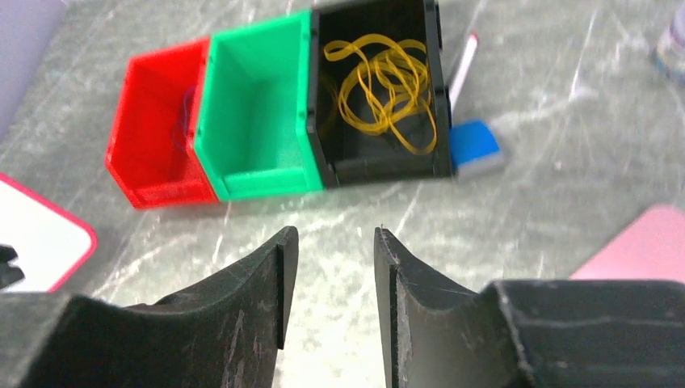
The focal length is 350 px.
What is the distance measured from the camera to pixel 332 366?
0.319 metres

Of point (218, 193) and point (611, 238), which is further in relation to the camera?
point (218, 193)

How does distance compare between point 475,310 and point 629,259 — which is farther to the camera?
point 629,259

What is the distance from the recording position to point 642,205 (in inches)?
11.16

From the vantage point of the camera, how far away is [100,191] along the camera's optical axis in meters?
0.485

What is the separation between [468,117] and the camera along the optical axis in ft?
1.156

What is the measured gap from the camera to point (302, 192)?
0.384 m

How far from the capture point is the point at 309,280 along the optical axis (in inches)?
13.83

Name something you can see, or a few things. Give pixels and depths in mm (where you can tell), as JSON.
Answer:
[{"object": "black bin", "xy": [439, 122], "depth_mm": 286}, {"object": "yellow cable", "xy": [380, 90]}]

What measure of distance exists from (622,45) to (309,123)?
303 mm

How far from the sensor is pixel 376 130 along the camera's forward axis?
361mm

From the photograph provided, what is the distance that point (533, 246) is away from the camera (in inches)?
11.78

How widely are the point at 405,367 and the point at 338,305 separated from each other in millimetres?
273

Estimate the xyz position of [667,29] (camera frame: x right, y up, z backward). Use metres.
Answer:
(0.266, 0.136, -0.290)

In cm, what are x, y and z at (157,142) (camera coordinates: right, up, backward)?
(-24.2, 6.3, -44.0)

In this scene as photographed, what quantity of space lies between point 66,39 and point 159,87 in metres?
0.362

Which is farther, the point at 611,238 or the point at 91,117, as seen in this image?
the point at 91,117

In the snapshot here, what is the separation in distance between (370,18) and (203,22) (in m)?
0.309
